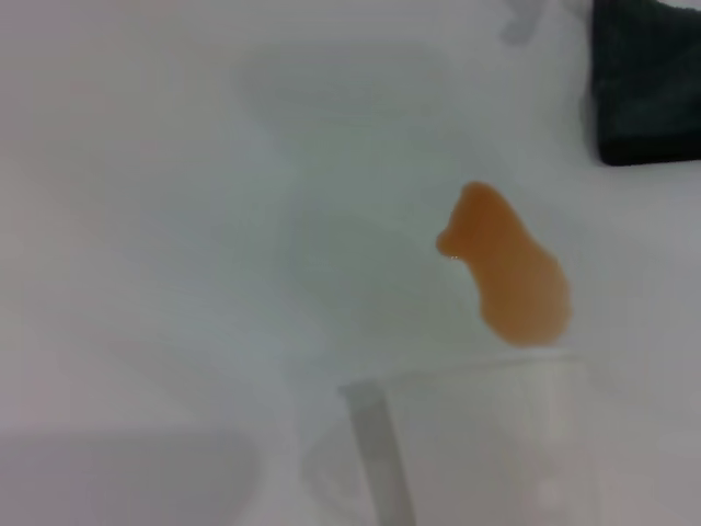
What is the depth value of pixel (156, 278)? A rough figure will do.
11 in

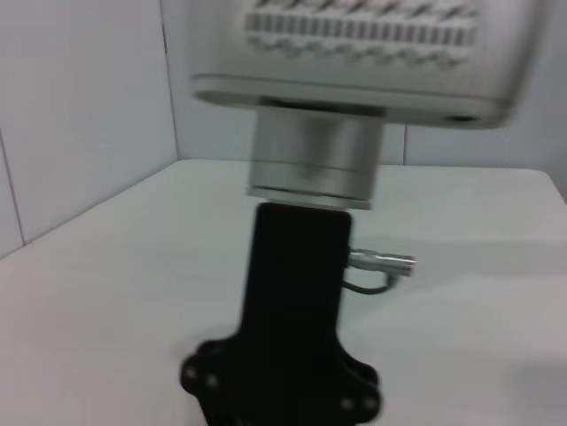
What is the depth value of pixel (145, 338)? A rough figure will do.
17 in

